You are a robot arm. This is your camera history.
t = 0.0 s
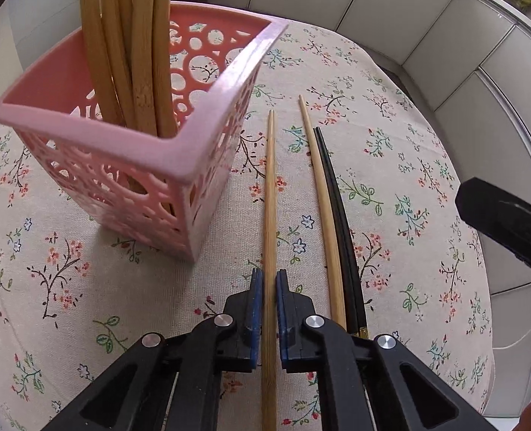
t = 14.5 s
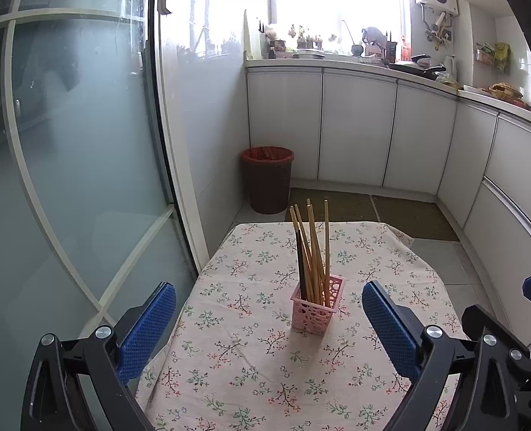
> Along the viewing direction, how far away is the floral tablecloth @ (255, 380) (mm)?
316 millimetres
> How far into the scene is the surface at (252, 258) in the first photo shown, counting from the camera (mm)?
131 millimetres
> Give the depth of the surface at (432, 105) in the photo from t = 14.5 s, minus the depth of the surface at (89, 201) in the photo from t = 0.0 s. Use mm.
836 millimetres
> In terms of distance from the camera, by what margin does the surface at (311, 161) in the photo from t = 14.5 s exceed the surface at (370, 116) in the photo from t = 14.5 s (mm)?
230 millimetres
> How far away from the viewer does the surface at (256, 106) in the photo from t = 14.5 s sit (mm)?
1168 millimetres
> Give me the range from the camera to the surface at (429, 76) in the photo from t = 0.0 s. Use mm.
692 millimetres
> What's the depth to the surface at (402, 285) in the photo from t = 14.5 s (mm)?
464 millimetres
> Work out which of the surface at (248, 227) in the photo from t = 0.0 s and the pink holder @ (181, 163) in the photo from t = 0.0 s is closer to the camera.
the pink holder @ (181, 163) in the photo from t = 0.0 s
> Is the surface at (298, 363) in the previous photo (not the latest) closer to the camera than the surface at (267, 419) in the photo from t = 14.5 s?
yep
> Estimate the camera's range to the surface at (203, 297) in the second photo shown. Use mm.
470 millimetres
